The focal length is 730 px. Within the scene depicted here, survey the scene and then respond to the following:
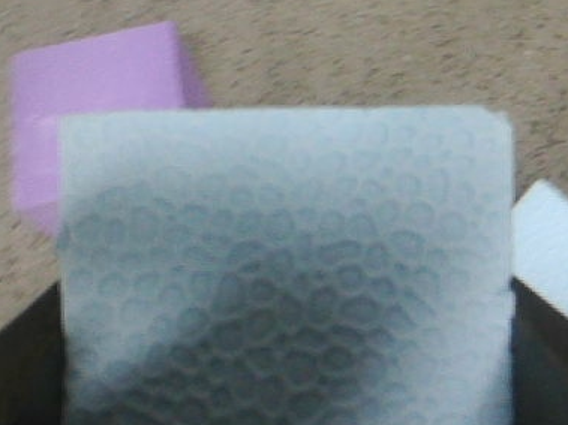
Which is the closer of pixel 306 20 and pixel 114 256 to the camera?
pixel 114 256

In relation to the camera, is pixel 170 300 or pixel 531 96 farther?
pixel 531 96

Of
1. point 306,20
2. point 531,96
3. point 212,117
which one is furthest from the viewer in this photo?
point 306,20

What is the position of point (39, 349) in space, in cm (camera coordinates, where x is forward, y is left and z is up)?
(9.0, 2.9, -1.6)

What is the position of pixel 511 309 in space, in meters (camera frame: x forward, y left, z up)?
(0.097, -0.029, -0.012)

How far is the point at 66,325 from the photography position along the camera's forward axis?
94 mm

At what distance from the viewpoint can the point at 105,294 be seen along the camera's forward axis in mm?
93

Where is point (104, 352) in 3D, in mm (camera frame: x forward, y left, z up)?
(93, 22, -17)

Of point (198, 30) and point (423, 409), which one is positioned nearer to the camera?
point (423, 409)

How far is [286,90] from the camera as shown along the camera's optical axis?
0.31 metres

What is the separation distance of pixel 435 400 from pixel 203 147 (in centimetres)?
4.2

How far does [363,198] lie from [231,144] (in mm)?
18

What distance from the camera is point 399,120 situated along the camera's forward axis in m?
0.09

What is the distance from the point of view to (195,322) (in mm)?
92

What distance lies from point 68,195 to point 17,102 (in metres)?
0.18

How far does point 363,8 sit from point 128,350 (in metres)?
0.25

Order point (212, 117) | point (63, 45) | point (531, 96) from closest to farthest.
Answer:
point (212, 117)
point (63, 45)
point (531, 96)

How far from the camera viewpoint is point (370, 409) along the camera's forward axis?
9.3 centimetres

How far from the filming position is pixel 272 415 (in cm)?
9.3

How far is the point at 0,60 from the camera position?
329 millimetres

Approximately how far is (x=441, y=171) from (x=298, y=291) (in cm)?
2.3

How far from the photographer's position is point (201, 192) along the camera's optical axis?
0.302 feet
